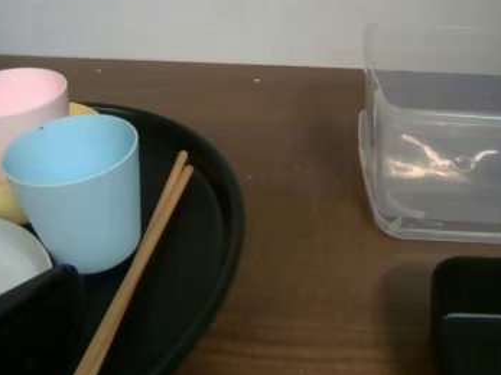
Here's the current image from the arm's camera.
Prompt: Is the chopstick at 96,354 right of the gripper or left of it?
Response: Left

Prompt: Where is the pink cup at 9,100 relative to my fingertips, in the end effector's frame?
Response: 225 millimeters left / 62 millimeters down / 253 millimeters forward

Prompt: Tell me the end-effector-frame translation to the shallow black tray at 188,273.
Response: 77 millimeters left / 148 millimeters down / 164 millimeters forward

